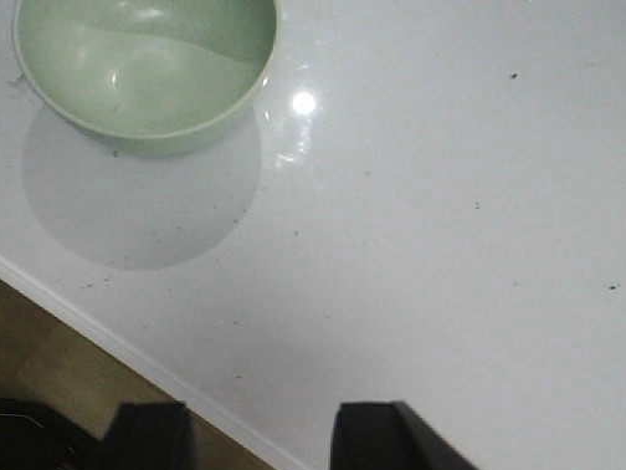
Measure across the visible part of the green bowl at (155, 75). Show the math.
Actual span ≈ 12.3 cm
Edges: (26, 77), (263, 77)
Span in pixels = 263 − 26 = 237 px
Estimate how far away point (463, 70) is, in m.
0.377
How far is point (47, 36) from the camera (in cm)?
32.8
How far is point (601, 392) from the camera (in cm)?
32.4
